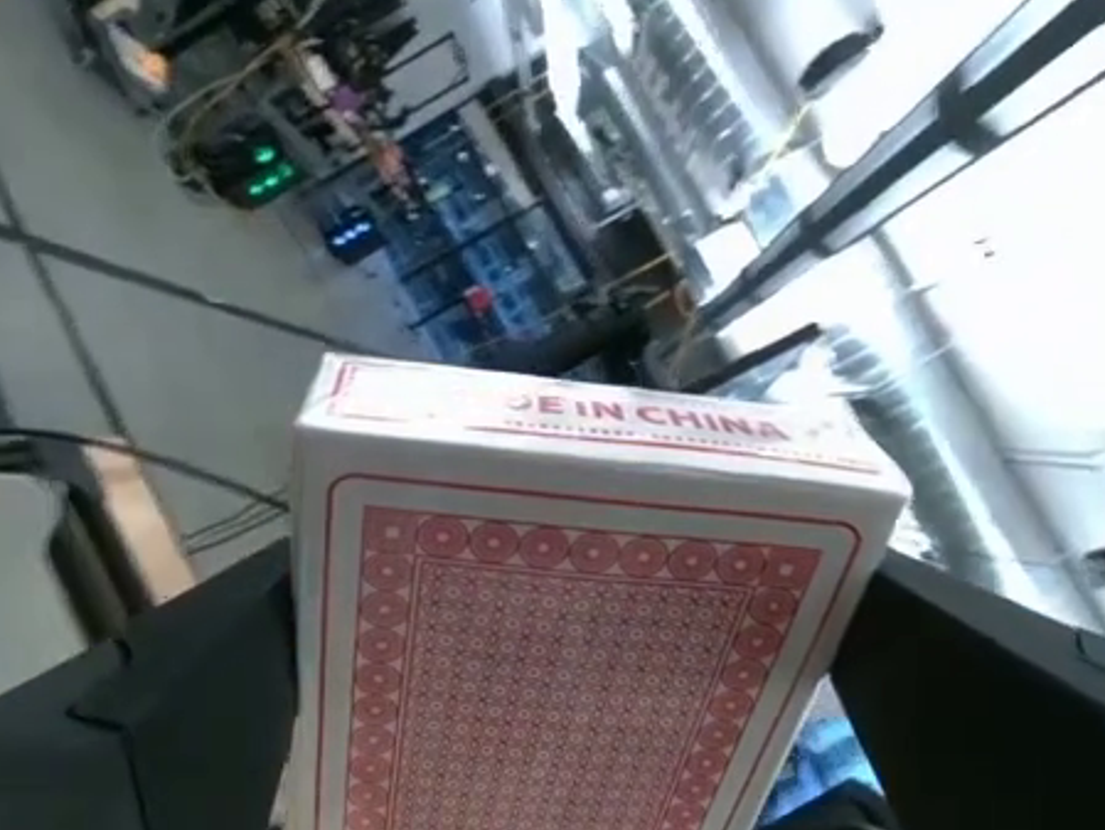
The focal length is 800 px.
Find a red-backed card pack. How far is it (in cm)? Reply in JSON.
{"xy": [572, 621], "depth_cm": 9.2}
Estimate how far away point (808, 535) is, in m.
0.087
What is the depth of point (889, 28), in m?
3.381
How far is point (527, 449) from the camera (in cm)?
8.2
